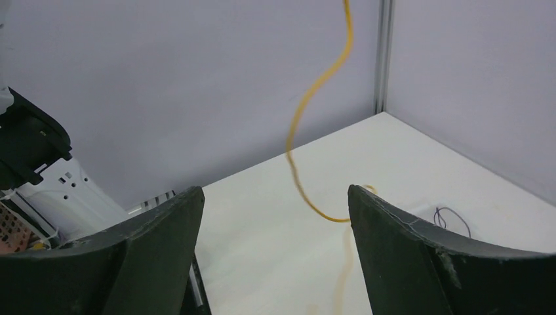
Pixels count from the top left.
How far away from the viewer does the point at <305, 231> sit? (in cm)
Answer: 62.5 centimetres.
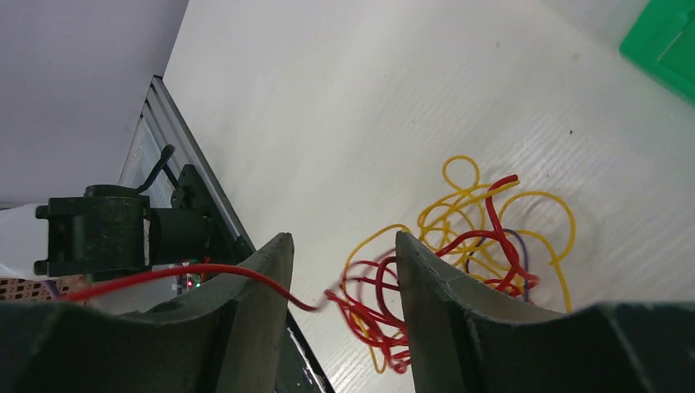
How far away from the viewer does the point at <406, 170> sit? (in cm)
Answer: 24.8 centimetres.
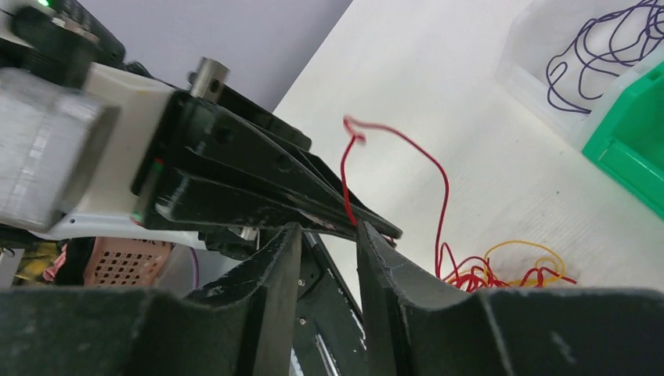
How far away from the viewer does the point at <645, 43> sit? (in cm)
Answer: 29.2 centimetres.
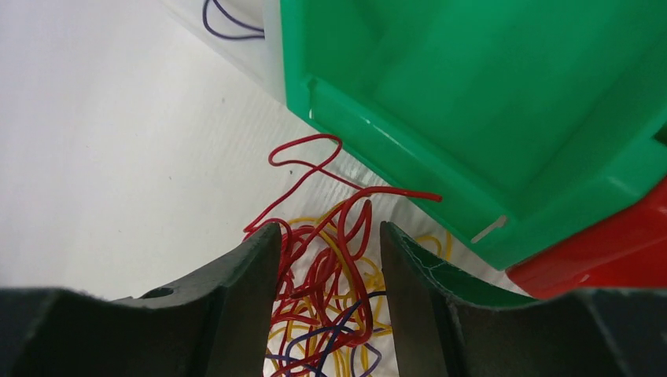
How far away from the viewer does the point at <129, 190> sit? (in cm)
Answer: 25.2 centimetres.
